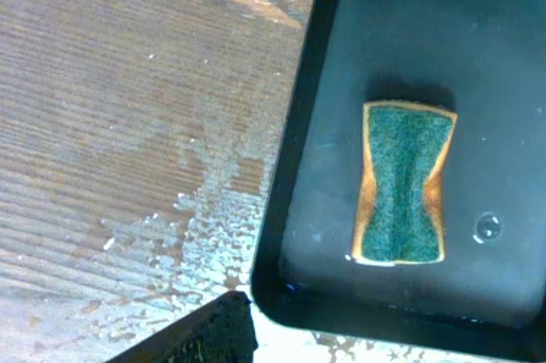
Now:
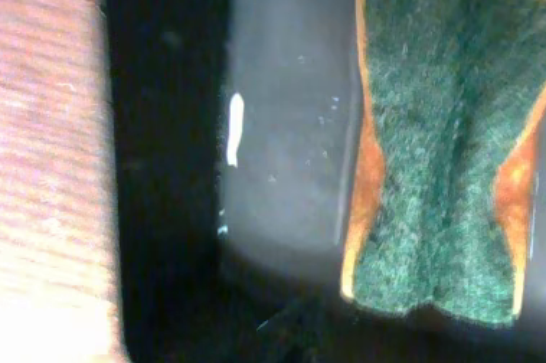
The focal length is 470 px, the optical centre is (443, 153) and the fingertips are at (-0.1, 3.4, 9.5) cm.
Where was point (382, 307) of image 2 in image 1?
[376, 260]
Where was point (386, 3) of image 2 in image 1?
[377, 117]
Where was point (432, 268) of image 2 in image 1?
[398, 240]
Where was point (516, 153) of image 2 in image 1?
[432, 179]
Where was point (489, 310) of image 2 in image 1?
[427, 255]
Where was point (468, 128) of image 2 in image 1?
[411, 165]
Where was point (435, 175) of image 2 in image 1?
[398, 186]
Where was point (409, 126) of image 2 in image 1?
[386, 164]
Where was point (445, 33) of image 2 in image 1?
[399, 128]
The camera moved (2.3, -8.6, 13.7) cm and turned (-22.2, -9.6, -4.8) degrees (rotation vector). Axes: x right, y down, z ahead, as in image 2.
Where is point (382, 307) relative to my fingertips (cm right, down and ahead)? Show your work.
Same point in image 1: (376, 260)
Lens distortion: small
Without the rotation = (376, 260) rotated by (22.2, 9.6, 4.8) degrees = (455, 72)
Disparity in y = 72 - 307 = -235 px
Pixels from centre = 72 - 153 = -81 px
Depth = (focal length * move down - pixels from centre * move ahead) / disparity = (470 * (-8.6) - (-81) * 13.7) / (-235) = (-4042 - (-1109.7)) / (-235) = -2932.3 / (-235) = 12.5 cm
Right of the camera = (x - centre x) * depth / focal length = (382 - 443) * 12.5 / 470 = -1.6 cm
Down from the camera = (y - centre y) * depth / focal length = (307 - 153) * 12.5 / 470 = 4.1 cm
Offset = (right, down, depth) - fingertips = (-1.6, 4.1, 12.5) - (-0.1, 3.4, 9.5) = (-1.5, 0.7, 3.0) cm
Is that point where the fingertips would close? no
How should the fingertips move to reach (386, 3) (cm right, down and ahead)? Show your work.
Same point in image 1: (377, 117)
Lens distortion: small
Without the rotation = (377, 117) rotated by (22.2, 9.6, 4.8) degrees = (466, -84)
Disparity in y = -84 - 3 = -87 px
Pixels from centre = -84 - 153 = -237 px
Depth = (focal length * move down - pixels from centre * move ahead) / disparity = (470 * (-8.6) - (-237) * 13.7) / (-87) = (-4042 - (-3246.9)) / (-87) = -795.1 / (-87) = 9.1 cm
Right of the camera = (x - centre x) * depth / focal length = (386 - 443) * 9.1 / 470 = -1.1 cm
Down from the camera = (y - centre y) * depth / focal length = (3 - 153) * 9.1 / 470 = -2.9 cm
Offset = (right, down, depth) - fingertips = (-1.1, -2.9, 9.1) - (-0.1, 3.4, 9.5) = (-1.0, -6.3, -0.4) cm
Is that point where the fingertips would close? no
